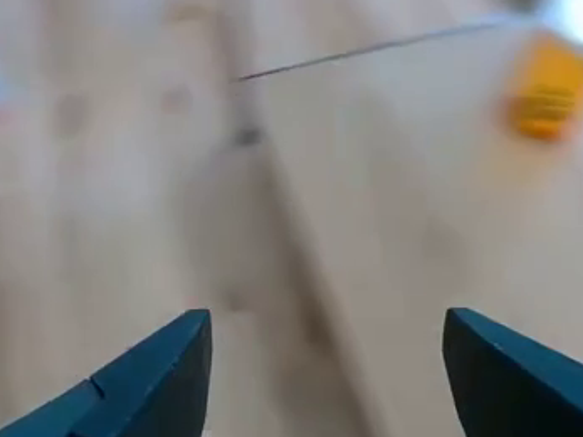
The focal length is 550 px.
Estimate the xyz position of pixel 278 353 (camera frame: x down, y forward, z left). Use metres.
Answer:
(0.068, 0.273, 0.007)

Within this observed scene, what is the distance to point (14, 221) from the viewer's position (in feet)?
1.016

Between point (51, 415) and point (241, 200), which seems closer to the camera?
point (51, 415)

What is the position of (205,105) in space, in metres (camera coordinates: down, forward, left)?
(-0.072, 0.357, 0.055)

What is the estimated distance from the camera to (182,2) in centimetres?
40.7

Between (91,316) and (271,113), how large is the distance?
148mm

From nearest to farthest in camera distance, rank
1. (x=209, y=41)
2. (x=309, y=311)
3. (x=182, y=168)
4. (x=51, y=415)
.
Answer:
(x=51, y=415) < (x=309, y=311) < (x=182, y=168) < (x=209, y=41)

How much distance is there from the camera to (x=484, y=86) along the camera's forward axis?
1.086ft

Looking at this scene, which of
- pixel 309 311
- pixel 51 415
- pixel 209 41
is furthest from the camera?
pixel 209 41

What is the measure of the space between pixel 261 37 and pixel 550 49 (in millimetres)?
199

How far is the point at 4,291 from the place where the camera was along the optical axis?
288 mm

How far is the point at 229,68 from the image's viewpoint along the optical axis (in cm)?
37.5

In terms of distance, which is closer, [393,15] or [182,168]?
[182,168]

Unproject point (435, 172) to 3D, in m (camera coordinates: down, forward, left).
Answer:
(-0.024, 0.295, -0.077)

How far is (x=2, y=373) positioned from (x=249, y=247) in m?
0.139

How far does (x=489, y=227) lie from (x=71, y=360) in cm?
22.0

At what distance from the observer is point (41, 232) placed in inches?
12.06

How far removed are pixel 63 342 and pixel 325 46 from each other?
25.6 cm

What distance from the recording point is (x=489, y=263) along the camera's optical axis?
0.267 metres

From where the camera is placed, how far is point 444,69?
0.339 meters

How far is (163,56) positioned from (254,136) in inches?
3.70

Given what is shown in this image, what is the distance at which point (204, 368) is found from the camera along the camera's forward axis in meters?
0.094

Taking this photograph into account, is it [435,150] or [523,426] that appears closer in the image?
[523,426]
